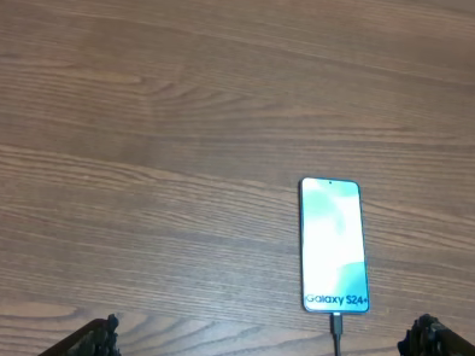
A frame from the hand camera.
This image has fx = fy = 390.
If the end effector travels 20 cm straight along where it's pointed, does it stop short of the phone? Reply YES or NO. YES
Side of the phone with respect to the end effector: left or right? Right
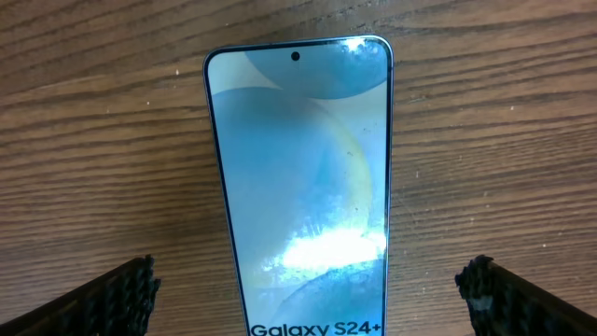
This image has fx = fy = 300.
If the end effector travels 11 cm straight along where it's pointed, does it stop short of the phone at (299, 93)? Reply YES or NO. NO
